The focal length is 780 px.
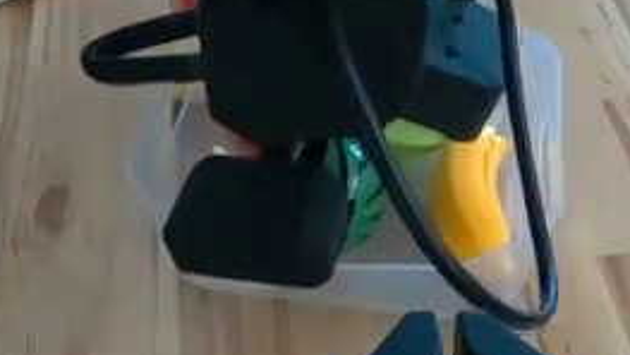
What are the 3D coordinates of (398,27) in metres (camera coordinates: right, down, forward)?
(0.025, -0.043, 0.227)

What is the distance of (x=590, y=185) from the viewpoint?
45.1 cm

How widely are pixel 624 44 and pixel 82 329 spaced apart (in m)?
0.40

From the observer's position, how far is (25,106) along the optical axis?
48.0 centimetres

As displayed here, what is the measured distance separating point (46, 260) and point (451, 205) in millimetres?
210

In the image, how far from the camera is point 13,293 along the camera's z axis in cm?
40.0

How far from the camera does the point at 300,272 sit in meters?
0.26

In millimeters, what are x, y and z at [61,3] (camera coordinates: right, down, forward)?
(-168, -115, 539)

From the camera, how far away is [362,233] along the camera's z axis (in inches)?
16.07

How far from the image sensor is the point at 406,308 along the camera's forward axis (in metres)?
0.39

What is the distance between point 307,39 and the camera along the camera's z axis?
8.91 inches

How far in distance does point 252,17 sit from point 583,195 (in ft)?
0.94

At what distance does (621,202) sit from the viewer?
0.44m

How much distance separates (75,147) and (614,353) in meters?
0.32

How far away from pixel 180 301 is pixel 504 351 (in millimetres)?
325

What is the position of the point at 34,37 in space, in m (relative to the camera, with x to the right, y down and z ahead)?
(-0.178, -0.089, 0.518)

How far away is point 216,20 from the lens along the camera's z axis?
226mm
